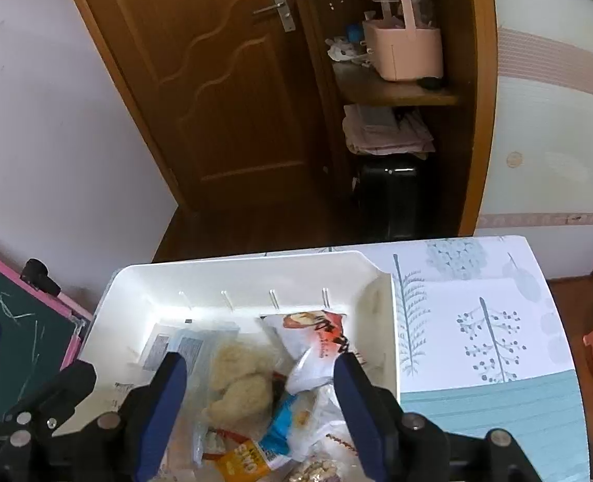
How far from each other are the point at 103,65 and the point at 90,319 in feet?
3.68

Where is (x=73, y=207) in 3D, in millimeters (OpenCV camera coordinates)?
(-778, -141, 919)

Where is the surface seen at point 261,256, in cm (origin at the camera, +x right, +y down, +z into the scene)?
(-3.4, 1.5, 31.1)

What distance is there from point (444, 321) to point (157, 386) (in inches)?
12.33

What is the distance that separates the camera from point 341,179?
1473mm

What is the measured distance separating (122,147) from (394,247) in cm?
126.6

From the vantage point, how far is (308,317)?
288 millimetres

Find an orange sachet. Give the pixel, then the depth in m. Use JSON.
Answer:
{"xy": [246, 464], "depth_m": 0.220}

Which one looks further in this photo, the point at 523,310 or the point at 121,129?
the point at 121,129

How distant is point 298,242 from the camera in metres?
1.41

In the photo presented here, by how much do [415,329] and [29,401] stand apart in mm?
336

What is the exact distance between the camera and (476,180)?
711mm

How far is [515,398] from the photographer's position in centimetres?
23.4

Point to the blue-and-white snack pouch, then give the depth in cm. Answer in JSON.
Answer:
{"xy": [285, 425], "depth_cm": 23.1}

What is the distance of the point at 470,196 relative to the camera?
74.8 centimetres

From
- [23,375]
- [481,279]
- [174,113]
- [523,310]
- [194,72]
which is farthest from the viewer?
[174,113]

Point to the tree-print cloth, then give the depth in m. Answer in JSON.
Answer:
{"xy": [482, 313], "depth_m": 0.310}

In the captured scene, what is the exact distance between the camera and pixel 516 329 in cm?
28.5

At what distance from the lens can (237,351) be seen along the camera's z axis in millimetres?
272

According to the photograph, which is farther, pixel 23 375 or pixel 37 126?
pixel 37 126
